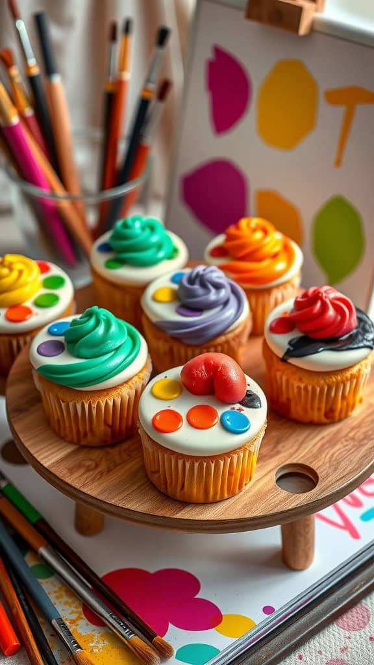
Question: Estimate the real-world distance between the purple frosting swirl at x=204, y=299 and the cupcake liner at x=200, y=470. Report lengths in inches. Round it. Reply in plain English.
Answer: About 5 inches.

Question: Looking at this photo, what's the depth of the teal frosting swirl at x=95, y=349, in inches? Round it. Reply in plain English.
Answer: 26 inches or so.

Question: Estimate depth: the frosted cupcake at x=202, y=428. Report lengths in inches. Round it. Reply in plain English.
Answer: Maybe 25 inches.

Question: how far is it the frosted cupcake at x=202, y=428 to the paintbrush at x=138, y=122
Report lengths in inches. Round it. Reply in plain English.
Answer: About 13 inches apart.

Question: Using depth, how far is the teal frosting swirl at x=95, y=349 from the spot at x=65, y=6, in inches? Round it. Reply in plain English.
Answer: It comes to 16 inches.

Question: Is the cupcake liner at x=200, y=470 in front of the paintbrush at x=138, y=122, as seen from the camera? (yes/no)
Answer: Yes.

Question: Taking 10 inches as the threshold, is the purple frosting swirl at x=204, y=299 beyond it from the camera? (yes/no)
Answer: Yes.

Question: How do the spot at x=252, y=43 and the spot at x=65, y=6 compare, which is closer to the camera? Reply in plain English.
Answer: The spot at x=252, y=43 is closest.

